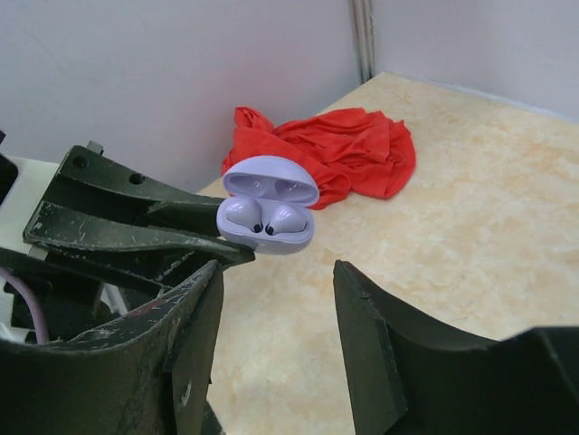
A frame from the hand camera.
Operator: Is the lilac charging case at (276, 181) left or right of the gripper, and by how much?
Robot: Left by 0.1 inches.
Operator: What is the depth gap between the gripper fingertips and the lilac charging case, along the approach direction only?
a. 1.2 inches
b. 0.8 inches
c. 1.7 inches
Robot: c. 1.7 inches
Operator: In 3D, how far are the fingertips from the lavender earbud at (288, 219)?
a. 1.1 inches
b. 2.2 inches
c. 4.5 inches
Robot: a. 1.1 inches
